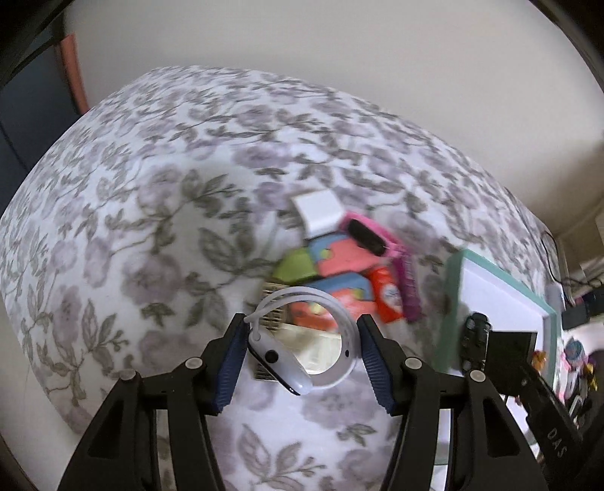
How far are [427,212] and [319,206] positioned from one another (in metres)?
0.157

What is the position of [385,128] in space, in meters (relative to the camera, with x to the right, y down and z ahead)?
(0.151, -0.233, 0.345)

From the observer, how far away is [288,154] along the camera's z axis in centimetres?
27.5

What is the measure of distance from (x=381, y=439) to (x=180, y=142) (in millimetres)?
429

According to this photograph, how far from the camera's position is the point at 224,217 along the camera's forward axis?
0.228 metres

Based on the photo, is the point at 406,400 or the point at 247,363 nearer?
the point at 406,400

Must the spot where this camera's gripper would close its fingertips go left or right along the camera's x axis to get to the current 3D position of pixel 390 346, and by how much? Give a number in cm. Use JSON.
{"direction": "right", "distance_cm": 3.8}

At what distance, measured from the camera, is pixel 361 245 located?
0.208 metres

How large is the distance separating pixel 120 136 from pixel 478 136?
71.2 centimetres

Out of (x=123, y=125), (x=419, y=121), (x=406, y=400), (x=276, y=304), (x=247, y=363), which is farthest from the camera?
(x=419, y=121)

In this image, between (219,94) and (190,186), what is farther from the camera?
(219,94)

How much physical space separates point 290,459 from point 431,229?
296mm

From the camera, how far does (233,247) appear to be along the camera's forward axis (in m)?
0.216

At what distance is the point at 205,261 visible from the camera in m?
0.206

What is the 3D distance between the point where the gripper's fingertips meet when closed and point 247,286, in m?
0.086

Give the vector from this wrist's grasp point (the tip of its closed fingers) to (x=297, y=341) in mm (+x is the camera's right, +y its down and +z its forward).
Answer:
(-2, 18, 14)

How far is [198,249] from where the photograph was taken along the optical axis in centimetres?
21.0

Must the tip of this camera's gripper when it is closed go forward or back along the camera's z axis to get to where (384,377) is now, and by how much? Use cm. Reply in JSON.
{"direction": "back", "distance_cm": 5.4}

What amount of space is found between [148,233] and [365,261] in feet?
0.731

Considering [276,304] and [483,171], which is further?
[483,171]

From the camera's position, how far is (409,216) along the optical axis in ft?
0.860

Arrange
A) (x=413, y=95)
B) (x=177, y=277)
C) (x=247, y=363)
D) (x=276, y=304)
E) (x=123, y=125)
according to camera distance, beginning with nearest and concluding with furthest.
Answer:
1. (x=276, y=304)
2. (x=247, y=363)
3. (x=177, y=277)
4. (x=123, y=125)
5. (x=413, y=95)

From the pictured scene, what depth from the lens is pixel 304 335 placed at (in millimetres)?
147

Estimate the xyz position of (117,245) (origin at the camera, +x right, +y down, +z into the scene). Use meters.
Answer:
(-0.201, -0.015, 0.196)

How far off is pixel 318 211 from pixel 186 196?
5.86 inches

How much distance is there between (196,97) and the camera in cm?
33.2

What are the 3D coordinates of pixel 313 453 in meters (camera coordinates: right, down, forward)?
(0.010, 0.165, 0.147)
